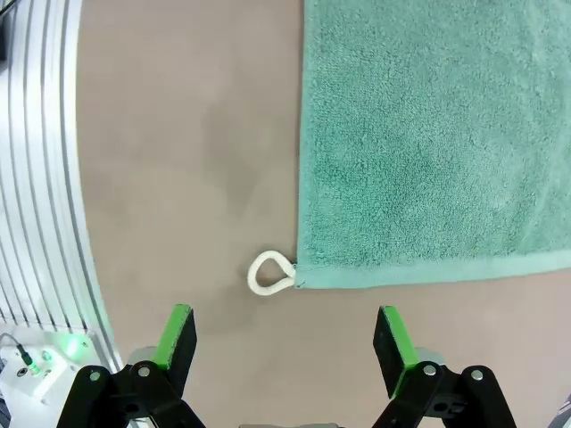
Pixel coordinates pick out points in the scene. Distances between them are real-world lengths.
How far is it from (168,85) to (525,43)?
24.1 centimetres

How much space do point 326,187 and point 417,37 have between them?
0.11 metres

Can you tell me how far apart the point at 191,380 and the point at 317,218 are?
0.16 meters

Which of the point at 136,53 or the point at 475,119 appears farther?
the point at 475,119

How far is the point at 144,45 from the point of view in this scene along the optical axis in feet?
0.50

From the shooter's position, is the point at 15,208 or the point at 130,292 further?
the point at 15,208

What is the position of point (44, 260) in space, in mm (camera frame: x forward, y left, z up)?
(330, 312, -52)

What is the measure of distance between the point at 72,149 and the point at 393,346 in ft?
1.16

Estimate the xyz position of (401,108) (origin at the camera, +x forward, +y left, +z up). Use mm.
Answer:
(171, -66, 65)

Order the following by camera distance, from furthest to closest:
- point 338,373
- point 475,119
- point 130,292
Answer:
point 338,373 > point 130,292 > point 475,119

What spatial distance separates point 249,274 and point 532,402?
0.41 meters

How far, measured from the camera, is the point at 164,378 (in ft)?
0.28

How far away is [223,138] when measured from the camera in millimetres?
171

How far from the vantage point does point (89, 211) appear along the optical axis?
178 mm

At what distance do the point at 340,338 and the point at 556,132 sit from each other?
0.754 feet

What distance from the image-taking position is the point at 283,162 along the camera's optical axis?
0.586 ft

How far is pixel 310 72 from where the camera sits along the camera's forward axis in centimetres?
16.3

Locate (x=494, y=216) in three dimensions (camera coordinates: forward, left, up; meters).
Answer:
(0.196, -0.146, 0.003)

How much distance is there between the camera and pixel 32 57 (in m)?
0.25

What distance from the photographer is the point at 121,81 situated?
0.513 feet

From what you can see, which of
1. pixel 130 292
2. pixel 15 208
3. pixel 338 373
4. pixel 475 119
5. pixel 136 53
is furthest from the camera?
pixel 15 208

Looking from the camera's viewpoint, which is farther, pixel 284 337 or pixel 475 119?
pixel 284 337

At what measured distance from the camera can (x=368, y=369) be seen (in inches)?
9.02
